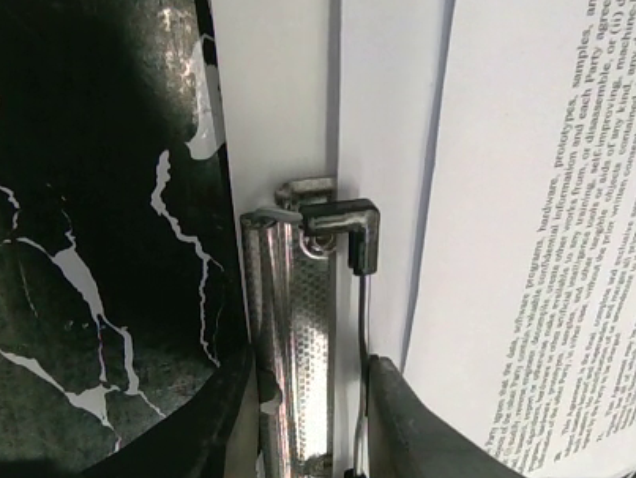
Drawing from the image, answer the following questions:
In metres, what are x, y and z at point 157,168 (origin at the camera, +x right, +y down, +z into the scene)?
(-0.031, -0.014, 0.122)

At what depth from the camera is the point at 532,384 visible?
0.638 feet

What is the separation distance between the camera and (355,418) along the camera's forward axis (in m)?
0.165

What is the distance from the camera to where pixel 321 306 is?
0.137 meters

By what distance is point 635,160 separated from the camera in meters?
0.170

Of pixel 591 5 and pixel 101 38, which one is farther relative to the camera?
pixel 591 5

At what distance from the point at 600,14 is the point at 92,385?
0.470ft

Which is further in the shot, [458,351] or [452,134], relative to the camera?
[458,351]

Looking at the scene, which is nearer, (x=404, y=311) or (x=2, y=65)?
(x=2, y=65)

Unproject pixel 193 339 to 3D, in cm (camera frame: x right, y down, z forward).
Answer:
(-2.9, 2.3, 14.1)

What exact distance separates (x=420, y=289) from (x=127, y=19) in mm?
91

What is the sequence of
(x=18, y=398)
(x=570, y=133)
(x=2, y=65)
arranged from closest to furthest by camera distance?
(x=2, y=65)
(x=18, y=398)
(x=570, y=133)

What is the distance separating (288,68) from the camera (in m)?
0.122

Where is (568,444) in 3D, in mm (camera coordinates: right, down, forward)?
(93, 76, 220)

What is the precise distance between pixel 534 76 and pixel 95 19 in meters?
0.095

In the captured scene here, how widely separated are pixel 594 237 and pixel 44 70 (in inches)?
5.78

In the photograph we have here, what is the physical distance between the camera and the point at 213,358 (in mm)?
146

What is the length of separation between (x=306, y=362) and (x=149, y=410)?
4.0cm

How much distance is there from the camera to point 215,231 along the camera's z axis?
0.133 meters

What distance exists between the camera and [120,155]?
0.118 m

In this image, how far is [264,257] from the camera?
12.8 centimetres

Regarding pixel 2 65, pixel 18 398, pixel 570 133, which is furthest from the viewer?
pixel 570 133
